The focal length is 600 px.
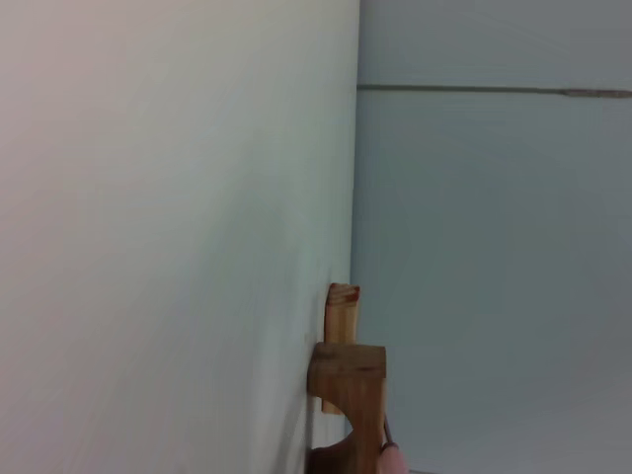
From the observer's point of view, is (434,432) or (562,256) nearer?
(562,256)

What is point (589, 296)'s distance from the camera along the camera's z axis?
1.697 feet

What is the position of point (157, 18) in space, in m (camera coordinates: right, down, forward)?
(-0.017, -0.025, 0.067)

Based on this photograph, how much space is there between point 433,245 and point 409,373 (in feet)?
0.435

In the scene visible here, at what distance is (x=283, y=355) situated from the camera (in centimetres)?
17.2

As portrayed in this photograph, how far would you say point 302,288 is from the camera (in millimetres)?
208

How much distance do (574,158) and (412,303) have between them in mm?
181

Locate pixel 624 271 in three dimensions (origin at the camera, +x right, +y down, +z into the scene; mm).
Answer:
(262, 26, 505)

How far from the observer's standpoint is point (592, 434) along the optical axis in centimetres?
56.8

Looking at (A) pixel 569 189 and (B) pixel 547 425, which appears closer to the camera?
(A) pixel 569 189

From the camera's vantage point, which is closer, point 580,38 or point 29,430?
point 29,430

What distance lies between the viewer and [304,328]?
0.218 meters

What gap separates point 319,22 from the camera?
21.4 cm

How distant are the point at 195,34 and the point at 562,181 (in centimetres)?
46.5

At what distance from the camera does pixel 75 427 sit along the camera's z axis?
0.054m

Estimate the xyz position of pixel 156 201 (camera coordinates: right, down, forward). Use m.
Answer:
(-0.018, -0.004, 0.070)

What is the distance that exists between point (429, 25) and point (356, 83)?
0.069m

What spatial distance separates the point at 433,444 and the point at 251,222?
1.790ft

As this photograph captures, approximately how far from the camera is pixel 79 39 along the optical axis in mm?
51

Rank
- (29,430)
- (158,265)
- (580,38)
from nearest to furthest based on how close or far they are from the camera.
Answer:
(29,430)
(158,265)
(580,38)

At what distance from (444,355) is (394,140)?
0.675ft

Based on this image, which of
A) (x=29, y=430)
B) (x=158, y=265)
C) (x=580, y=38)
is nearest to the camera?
(x=29, y=430)

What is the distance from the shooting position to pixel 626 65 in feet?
1.492
